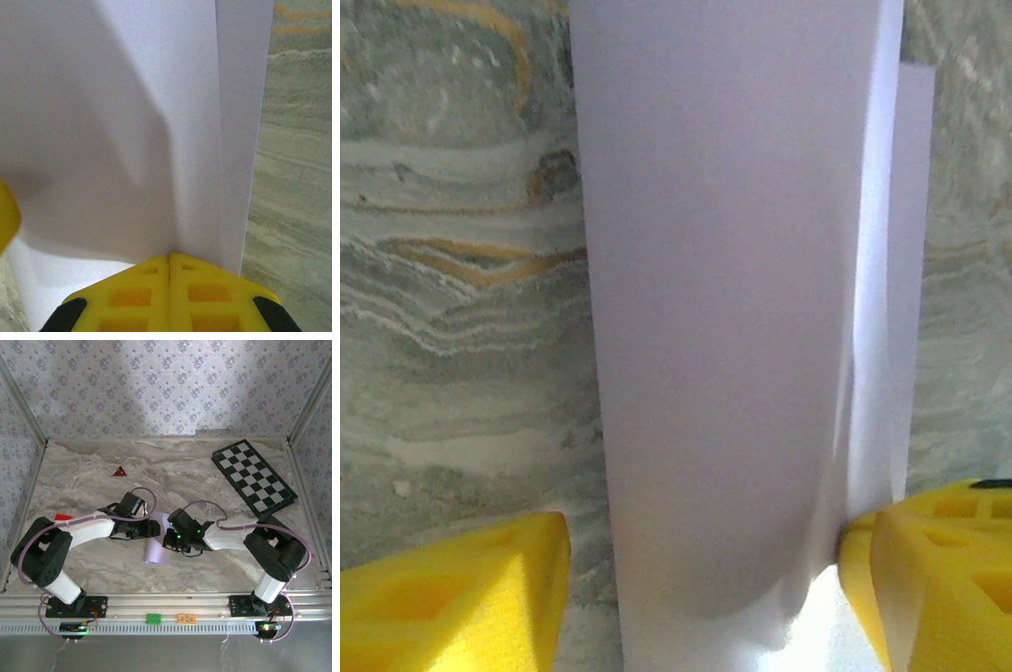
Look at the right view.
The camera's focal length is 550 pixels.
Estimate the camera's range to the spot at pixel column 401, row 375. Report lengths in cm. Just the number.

8.9

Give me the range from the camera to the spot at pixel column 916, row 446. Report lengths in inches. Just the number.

5.8

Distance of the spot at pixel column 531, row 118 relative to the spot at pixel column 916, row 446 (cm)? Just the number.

12.4

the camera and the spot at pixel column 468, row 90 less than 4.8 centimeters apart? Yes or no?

No

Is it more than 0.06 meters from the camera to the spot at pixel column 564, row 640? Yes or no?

Yes

